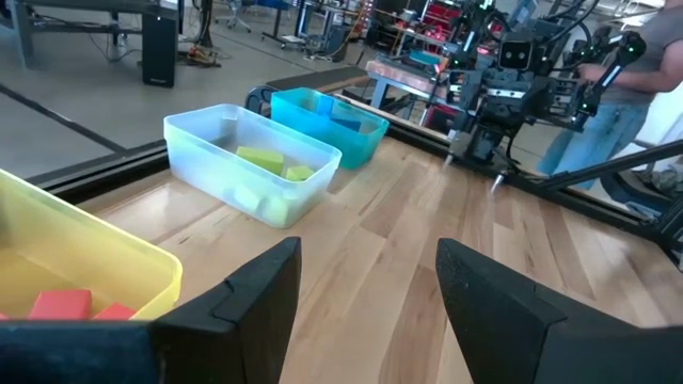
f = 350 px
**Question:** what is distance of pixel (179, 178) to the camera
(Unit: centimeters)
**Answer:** 41.3

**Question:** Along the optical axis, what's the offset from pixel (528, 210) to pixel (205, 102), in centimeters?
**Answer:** 201.4

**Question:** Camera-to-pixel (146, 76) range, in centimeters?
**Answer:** 259.8

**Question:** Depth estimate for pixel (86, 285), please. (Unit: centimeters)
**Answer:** 26.1

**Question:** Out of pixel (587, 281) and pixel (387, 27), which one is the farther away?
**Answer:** pixel (387, 27)

